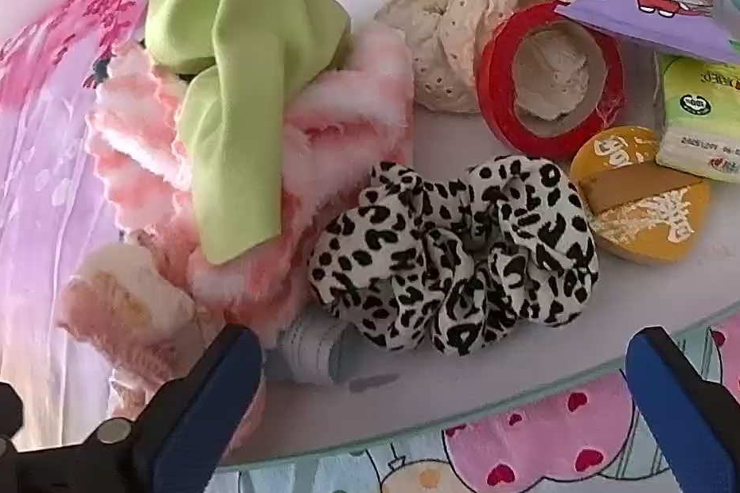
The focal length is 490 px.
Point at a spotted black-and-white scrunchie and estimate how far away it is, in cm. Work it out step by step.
Pixel: (490, 250)
Endpoints: (310, 265), (594, 248)
Size in pixels = √((594 - 310)² + (265 - 248)²) = 285 px
Actual size ≈ 7.9 cm
Distance from the camera = focal length · actual size / size in pixels = 490 · 7.9 / 285 = 13.6 cm
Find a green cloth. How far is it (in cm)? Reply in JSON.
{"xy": [233, 20], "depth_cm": 12.5}
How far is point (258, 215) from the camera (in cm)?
10.3
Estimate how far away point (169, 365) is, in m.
0.098
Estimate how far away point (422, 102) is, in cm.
19.8
